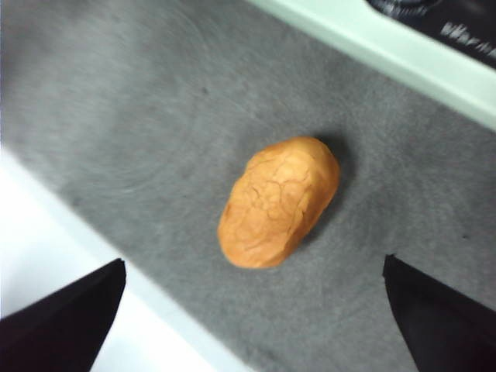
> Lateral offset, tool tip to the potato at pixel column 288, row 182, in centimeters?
1.9 centimeters right.
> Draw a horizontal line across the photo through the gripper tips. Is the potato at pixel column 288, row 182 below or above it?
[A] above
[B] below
[A]
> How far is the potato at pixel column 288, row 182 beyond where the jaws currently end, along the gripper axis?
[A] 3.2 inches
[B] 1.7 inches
[A]
